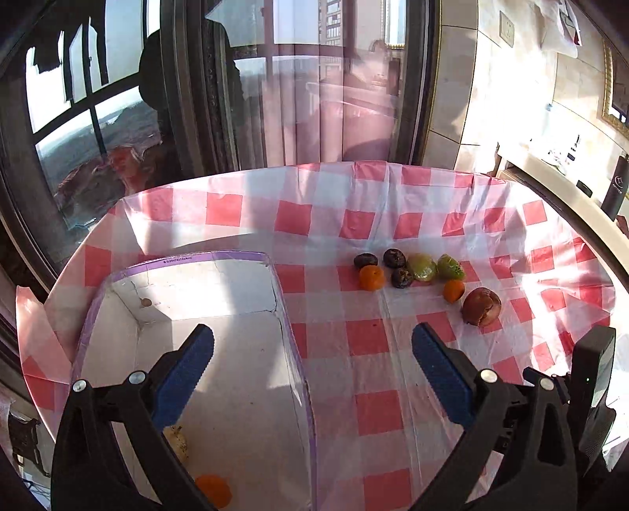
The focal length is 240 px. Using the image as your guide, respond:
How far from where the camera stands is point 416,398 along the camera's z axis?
253 millimetres

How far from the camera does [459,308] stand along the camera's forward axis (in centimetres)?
35.0

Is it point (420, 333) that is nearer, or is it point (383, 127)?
point (420, 333)

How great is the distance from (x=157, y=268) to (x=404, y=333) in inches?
13.88

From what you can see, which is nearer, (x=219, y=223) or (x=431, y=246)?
(x=219, y=223)

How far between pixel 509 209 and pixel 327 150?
0.479 m

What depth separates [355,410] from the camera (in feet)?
0.818

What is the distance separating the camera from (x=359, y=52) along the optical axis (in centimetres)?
42.9

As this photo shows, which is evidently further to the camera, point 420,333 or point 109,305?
point 109,305

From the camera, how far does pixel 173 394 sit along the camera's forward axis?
6.3cm

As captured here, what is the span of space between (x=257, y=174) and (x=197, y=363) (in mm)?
295

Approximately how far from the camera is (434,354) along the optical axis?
3.20 inches

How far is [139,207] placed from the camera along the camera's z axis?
12.11 inches

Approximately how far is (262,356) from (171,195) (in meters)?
0.271

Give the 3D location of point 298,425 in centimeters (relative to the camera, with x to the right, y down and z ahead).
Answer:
(-1.7, 19.4, 23.4)

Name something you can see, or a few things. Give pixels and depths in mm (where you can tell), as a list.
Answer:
- dark bottle [615,188]
- large window wall [118,118]
- pale yellowish apple [176,442]: 180 mm
- box [274,314]
- small orange [214,490]
- tiled wall [512,78]

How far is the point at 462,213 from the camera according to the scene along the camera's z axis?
41.9 cm

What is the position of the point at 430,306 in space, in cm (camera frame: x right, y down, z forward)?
(19.0, 7.8, 35.6)
